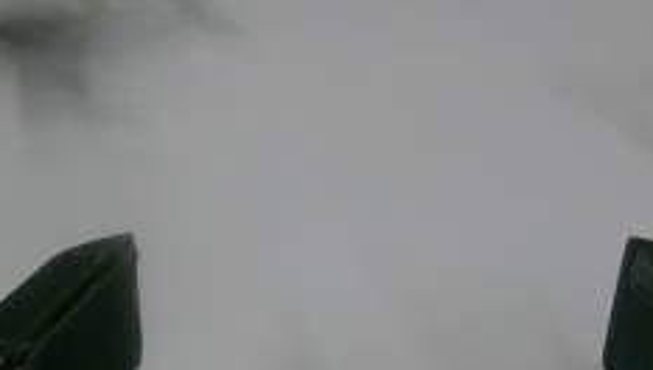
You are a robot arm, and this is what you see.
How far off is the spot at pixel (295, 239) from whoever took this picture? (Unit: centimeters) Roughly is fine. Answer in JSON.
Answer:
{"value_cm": 25}
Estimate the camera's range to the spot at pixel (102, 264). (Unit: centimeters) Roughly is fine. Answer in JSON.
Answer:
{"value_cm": 8}
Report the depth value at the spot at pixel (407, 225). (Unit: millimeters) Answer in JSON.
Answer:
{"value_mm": 251}
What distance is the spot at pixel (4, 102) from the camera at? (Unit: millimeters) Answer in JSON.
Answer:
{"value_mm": 366}
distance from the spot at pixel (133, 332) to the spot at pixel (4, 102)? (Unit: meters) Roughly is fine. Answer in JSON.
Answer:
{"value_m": 0.33}
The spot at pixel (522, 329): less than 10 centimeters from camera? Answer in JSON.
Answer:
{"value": false}
